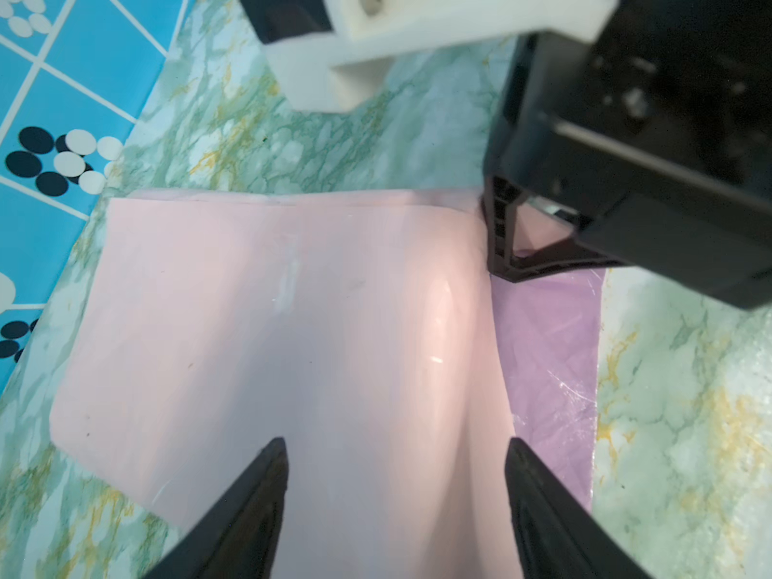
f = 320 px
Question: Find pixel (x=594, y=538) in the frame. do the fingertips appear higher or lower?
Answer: higher

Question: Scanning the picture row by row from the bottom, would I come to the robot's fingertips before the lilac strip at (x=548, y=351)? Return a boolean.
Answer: true

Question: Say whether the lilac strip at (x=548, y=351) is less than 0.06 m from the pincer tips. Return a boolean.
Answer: false

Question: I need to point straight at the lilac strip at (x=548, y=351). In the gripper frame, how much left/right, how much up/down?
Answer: 0.081 m to the right, 0.023 m down

